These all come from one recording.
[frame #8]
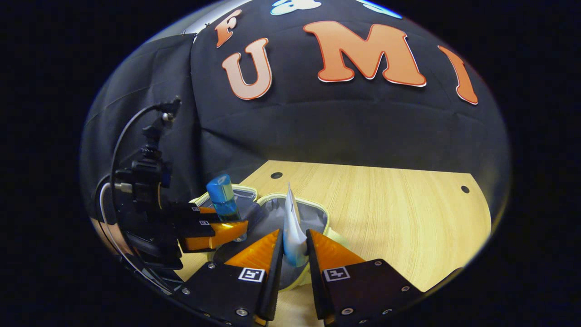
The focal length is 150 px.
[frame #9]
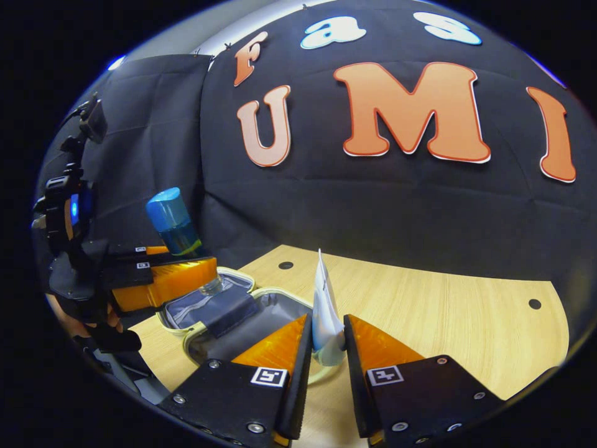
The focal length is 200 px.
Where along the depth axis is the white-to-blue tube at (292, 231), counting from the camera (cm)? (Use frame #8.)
12.0
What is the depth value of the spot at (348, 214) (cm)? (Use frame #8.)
37.9
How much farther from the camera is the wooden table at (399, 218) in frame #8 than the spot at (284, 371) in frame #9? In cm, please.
24.8
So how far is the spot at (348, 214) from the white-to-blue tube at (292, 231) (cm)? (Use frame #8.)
31.4
